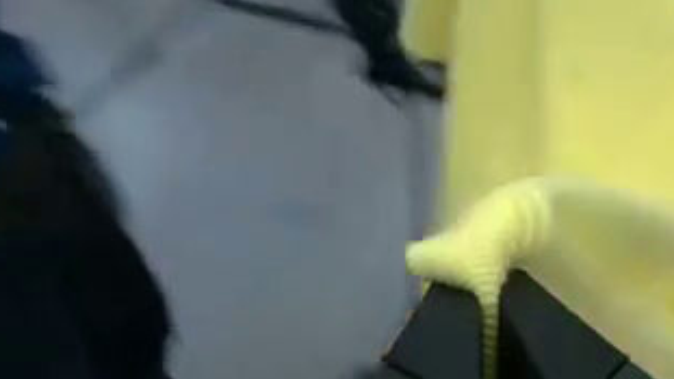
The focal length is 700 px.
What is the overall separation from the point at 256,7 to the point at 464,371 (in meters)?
2.682

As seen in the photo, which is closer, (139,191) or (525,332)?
(525,332)

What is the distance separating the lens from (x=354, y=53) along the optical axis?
232.1 cm

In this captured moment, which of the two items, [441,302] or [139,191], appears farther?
[139,191]

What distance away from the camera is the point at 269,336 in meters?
1.658

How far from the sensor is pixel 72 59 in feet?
8.826

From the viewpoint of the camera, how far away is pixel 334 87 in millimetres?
2222

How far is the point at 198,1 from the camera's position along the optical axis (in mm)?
2777

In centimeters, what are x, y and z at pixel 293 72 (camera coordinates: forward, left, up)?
(232.2, 13.2, 38.1)

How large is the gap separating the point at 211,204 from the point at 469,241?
1926 mm

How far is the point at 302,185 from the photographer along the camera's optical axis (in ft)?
6.451

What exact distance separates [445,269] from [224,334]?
1.651 metres

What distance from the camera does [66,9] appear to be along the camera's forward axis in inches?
116.45

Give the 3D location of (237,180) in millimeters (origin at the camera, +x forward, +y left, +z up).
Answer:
(2040, 274, 24)

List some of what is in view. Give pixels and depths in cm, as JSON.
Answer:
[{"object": "shirt", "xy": [488, 241], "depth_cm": 10.4}]

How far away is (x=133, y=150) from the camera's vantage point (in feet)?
7.349

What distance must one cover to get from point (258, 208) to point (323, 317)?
0.416 meters
